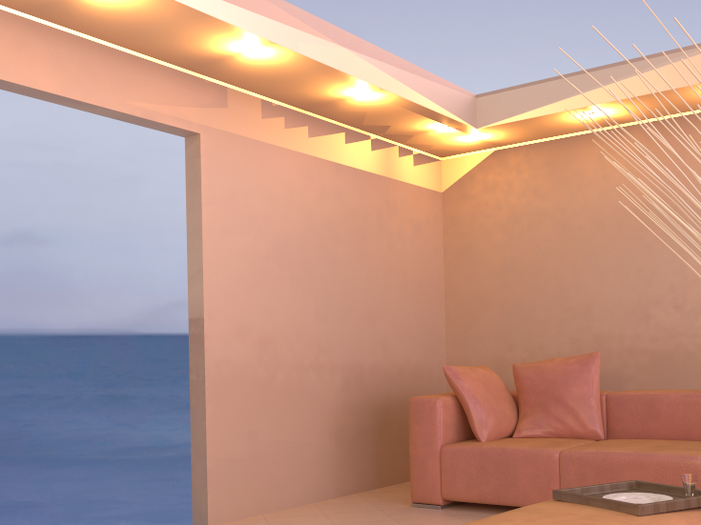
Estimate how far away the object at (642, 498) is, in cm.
298.0
